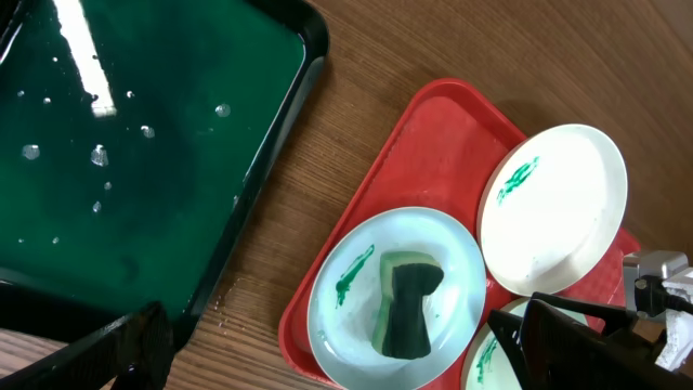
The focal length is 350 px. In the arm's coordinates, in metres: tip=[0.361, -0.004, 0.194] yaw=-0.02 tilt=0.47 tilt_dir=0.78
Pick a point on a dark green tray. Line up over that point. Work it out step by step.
Dark green tray: at (121, 228)
Where the gripper would land: (261, 205)
Offset right in the image: about -0.102 m
Offset up in the image: about -0.011 m
Image right, in the arm's axes = (cos(yaw), sin(yaw)) = (cos(-0.02), sin(-0.02)) = (1.000, -0.020)
Image up, in the arm's axes = (-sin(yaw), cos(yaw)) = (0.020, 1.000)
Move = offset right * image right + offset up * image up = -0.102 * (1.000, -0.020) + (-0.011) * (0.020, 1.000) = (-0.102, -0.009) m
Target = tip + move = (0.361, -0.004) + (-0.102, -0.009) = (0.259, -0.013) m
Length of the move = sqrt((-0.102)^2 + (-0.009)^2) = 0.102 m
Lined up before the move (within 0.02 m)? 0.102 >= 0.02, so no
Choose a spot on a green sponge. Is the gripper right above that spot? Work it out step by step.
Green sponge: at (409, 270)
Where the gripper would land: (261, 205)
Offset right in the image: about 0.120 m
Offset up in the image: about -0.057 m
Image right, in the arm's axes = (cos(yaw), sin(yaw)) = (cos(-0.02), sin(-0.02)) = (1.000, -0.020)
Image up, in the arm's axes = (-sin(yaw), cos(yaw)) = (0.020, 1.000)
Move = offset right * image right + offset up * image up = 0.120 * (1.000, -0.020) + (-0.057) * (0.020, 1.000) = (0.119, -0.059) m
Target = tip + move = (0.361, -0.004) + (0.119, -0.059) = (0.480, -0.063) m
Length of the move = sqrt(0.119^2 + (-0.059)^2) = 0.133 m
Lined up (within 0.02 m)? 0.133 >= 0.02, so no
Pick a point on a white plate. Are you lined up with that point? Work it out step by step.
White plate: at (419, 229)
Where the gripper would land: (261, 205)
Offset right in the image: about 0.146 m
Offset up in the image: about -0.028 m
Image right, in the arm's axes = (cos(yaw), sin(yaw)) = (cos(-0.02), sin(-0.02)) = (1.000, -0.020)
Image up, in the arm's axes = (-sin(yaw), cos(yaw)) = (0.020, 1.000)
Move = offset right * image right + offset up * image up = 0.146 * (1.000, -0.020) + (-0.028) * (0.020, 1.000) = (0.145, -0.031) m
Target = tip + move = (0.361, -0.004) + (0.145, -0.031) = (0.506, -0.035) m
Length of the move = sqrt(0.145^2 + (-0.031)^2) = 0.148 m
Lined up (within 0.02 m)? 0.148 >= 0.02, so no
